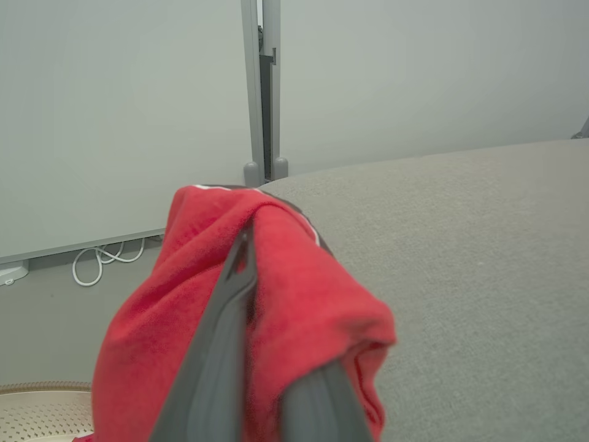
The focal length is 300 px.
Between the surface at (x=542, y=283) and the surface at (x=219, y=137), which is further from where the shot was taken? Answer in a sentence.
Of the surface at (x=219, y=137) and the surface at (x=542, y=283), the more distant from the viewpoint is the surface at (x=219, y=137).
Please determine how far apart the surface at (x=542, y=283) and the surface at (x=155, y=207) are. Give it in centimetres. Answer in a sentence.
In the real scene, the surface at (x=542, y=283) and the surface at (x=155, y=207) are separated by 75.4 cm, point to point.
How far into the scene is the surface at (x=203, y=221), counting from the camera? Give it in centimetres. Answer in a sentence.
The depth at the surface at (x=203, y=221) is 9.6 cm.
Looking at this photo, what's the depth of the surface at (x=580, y=413)? Give it in centimetres. Answer in a sentence.
In this image, the depth of the surface at (x=580, y=413) is roughly 21.0 cm.
Report the depth value at the surface at (x=155, y=207). Give it in centimetres. Answer in a sentence.
Seen from the camera, the surface at (x=155, y=207) lies at a depth of 74.8 cm.
